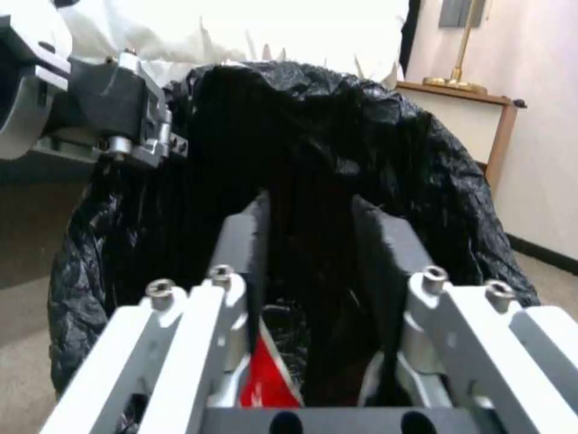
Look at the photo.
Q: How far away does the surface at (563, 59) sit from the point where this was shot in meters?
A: 1.120 meters
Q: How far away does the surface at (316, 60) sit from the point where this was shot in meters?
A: 0.807 meters
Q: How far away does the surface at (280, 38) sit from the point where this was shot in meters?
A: 0.686 meters
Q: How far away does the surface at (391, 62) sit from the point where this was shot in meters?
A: 0.977 meters
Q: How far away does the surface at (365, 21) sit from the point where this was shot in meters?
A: 0.979 meters
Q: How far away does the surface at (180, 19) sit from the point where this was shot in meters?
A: 0.492 meters
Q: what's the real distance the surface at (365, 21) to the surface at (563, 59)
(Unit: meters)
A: 0.805 meters
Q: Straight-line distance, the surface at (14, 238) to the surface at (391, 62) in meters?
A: 1.107 meters
